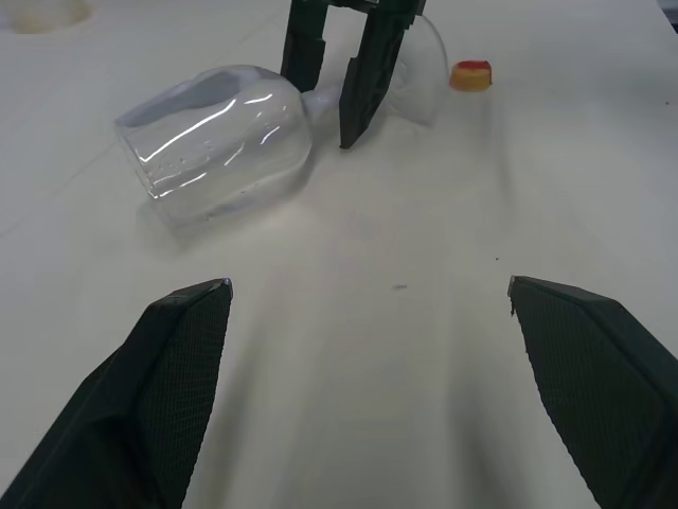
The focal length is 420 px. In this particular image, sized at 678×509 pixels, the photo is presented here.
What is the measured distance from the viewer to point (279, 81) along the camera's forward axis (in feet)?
0.72

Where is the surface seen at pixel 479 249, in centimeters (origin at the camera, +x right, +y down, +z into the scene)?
(6.9, -0.3, 20.6)

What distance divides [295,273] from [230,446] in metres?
0.09

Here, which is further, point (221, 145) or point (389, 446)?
point (221, 145)

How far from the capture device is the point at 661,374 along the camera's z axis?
0.06 metres

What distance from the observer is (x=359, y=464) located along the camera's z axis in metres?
0.14

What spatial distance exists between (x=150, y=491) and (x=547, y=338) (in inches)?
3.08

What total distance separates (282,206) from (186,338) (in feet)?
0.56

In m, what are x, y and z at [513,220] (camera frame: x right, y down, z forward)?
(0.092, -0.019, 0.218)

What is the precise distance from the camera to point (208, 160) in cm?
20.6

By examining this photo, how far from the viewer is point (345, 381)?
162 mm

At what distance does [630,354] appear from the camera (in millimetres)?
63

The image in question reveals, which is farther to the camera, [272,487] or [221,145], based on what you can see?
[221,145]

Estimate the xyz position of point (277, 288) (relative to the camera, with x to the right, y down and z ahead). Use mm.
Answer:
(-29, 16, 199)

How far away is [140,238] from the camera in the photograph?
0.23 meters

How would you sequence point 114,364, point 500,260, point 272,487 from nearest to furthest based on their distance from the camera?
point 114,364, point 272,487, point 500,260

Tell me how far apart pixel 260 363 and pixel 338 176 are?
12.9 cm

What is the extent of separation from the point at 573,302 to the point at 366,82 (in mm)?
182

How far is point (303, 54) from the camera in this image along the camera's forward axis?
0.25m

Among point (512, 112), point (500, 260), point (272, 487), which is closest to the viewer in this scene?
point (272, 487)

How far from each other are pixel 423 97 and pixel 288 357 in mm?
222

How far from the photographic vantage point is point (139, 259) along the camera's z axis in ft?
0.72

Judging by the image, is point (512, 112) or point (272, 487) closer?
point (272, 487)
